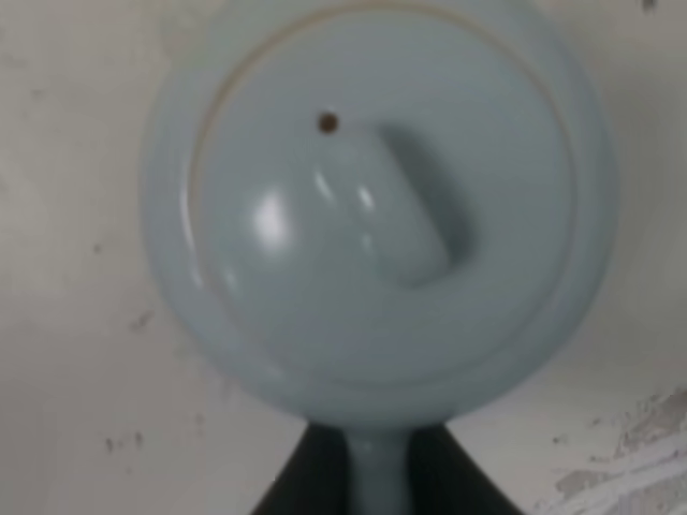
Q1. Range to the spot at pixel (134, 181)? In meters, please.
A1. About 0.218 m from the camera.

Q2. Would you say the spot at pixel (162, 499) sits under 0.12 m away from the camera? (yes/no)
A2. no

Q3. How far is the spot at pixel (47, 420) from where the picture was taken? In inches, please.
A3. I'd say 8.9 in.

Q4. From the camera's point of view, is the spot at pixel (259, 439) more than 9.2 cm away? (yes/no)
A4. yes

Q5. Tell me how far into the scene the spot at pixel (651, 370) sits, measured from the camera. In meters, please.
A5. Close to 0.223 m.

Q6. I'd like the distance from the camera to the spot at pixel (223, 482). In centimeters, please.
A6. I'd say 22.8 cm.

